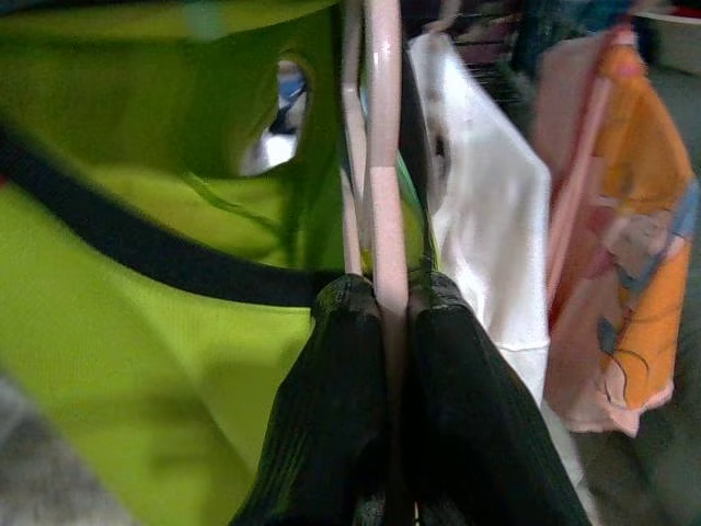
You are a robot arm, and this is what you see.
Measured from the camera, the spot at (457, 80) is 49.9 cm away.
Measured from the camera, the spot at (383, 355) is 7.5 cm away.
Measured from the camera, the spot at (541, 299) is 52.1 cm away.
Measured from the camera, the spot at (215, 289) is 11.6 cm away.
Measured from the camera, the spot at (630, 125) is 48.4 cm away.
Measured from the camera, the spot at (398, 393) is 7.4 cm away.
